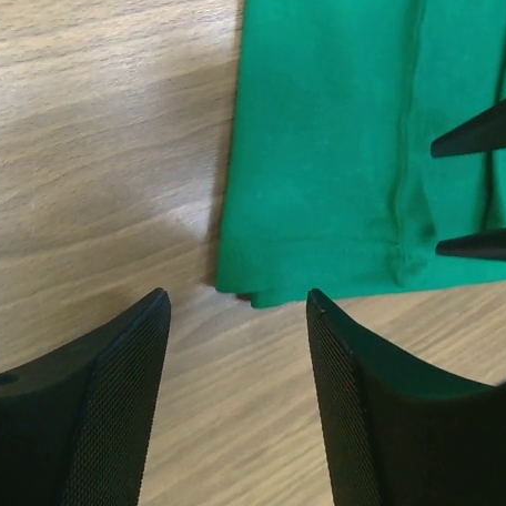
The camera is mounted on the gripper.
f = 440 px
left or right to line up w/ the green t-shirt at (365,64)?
Right

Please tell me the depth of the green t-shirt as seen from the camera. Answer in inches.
7 inches

